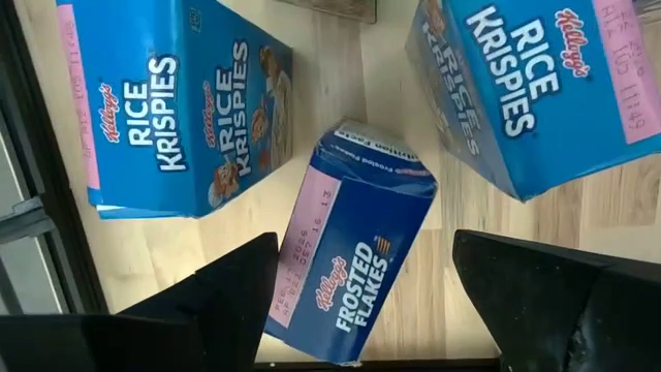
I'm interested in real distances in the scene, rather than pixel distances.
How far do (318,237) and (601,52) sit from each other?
0.091m

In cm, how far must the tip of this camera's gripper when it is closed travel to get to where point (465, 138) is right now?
6.9

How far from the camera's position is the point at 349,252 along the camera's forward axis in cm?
10.6

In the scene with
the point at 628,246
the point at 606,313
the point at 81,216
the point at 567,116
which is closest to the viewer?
the point at 606,313

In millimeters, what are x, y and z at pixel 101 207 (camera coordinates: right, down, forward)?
(-77, 6, 110)

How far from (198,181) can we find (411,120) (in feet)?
0.475

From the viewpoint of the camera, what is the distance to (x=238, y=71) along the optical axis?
0.443ft

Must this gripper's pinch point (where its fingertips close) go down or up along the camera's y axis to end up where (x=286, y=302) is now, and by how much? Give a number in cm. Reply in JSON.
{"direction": "down", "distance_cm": 1.9}

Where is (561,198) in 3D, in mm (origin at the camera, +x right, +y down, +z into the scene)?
(147, 6, 213)

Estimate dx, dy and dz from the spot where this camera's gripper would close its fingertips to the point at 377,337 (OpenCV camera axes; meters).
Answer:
(0.023, 0.094, 0.145)

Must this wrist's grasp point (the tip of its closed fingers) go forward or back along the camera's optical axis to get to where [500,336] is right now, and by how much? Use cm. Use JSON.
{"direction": "back", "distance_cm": 2.7}

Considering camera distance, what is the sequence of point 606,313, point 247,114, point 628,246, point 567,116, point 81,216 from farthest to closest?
1. point 81,216
2. point 628,246
3. point 247,114
4. point 567,116
5. point 606,313

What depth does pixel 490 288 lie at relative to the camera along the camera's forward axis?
0.278ft

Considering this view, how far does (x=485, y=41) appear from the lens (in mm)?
89

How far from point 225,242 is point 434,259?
0.152m

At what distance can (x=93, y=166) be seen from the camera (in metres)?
0.105

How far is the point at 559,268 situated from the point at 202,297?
0.071 meters

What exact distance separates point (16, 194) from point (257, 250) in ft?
0.835

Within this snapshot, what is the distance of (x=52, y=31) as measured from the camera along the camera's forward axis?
226 millimetres

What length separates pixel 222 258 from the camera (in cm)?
8.4

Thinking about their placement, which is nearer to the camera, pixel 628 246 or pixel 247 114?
pixel 247 114

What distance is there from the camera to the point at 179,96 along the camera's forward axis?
101 mm

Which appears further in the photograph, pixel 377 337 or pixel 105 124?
pixel 377 337

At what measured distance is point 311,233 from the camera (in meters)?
0.107

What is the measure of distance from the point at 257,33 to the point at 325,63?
6.6 cm

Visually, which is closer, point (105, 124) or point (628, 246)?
point (105, 124)

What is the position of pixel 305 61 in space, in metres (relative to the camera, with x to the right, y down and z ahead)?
(-0.018, -0.081, 0.212)
